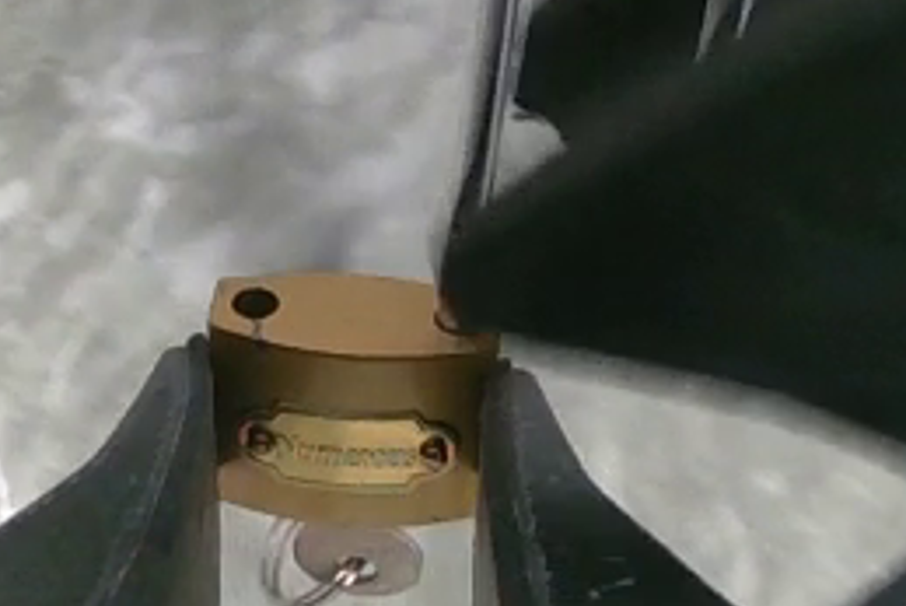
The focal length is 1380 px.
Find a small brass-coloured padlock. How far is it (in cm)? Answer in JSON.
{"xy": [344, 380], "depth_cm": 13.9}
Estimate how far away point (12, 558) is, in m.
0.089
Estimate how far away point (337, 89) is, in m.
0.259
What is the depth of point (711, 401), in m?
0.314
